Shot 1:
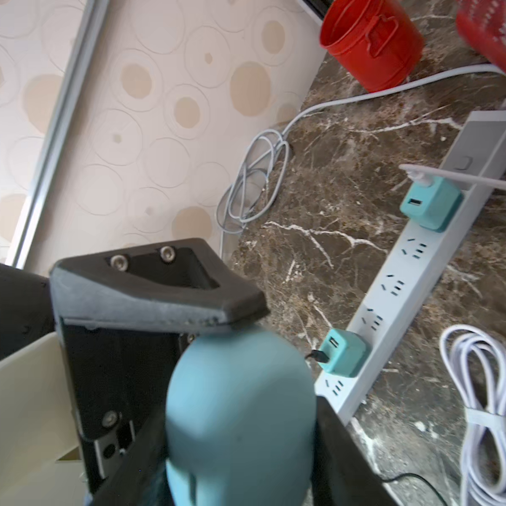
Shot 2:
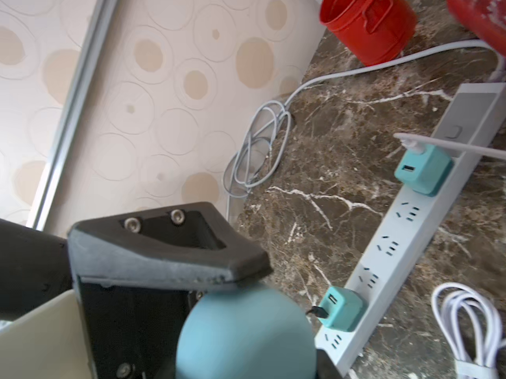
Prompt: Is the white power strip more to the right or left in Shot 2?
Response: Right.

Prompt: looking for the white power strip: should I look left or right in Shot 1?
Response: Right.

